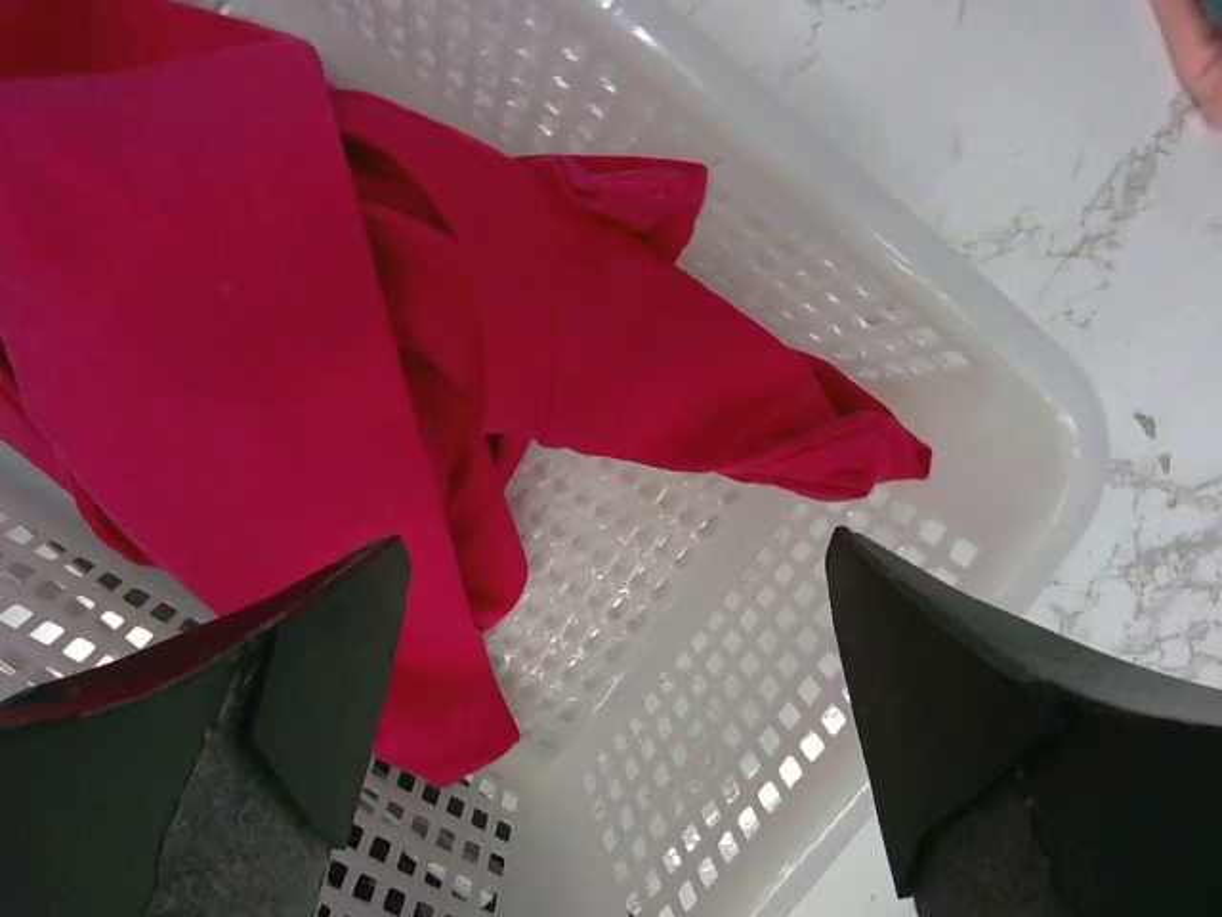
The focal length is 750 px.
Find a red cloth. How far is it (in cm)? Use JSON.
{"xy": [298, 316], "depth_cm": 18.9}
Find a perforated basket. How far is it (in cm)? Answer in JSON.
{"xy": [684, 778], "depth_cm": 25.3}
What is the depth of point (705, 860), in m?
0.23
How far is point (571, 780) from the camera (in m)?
0.29
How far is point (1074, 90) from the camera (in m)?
0.28
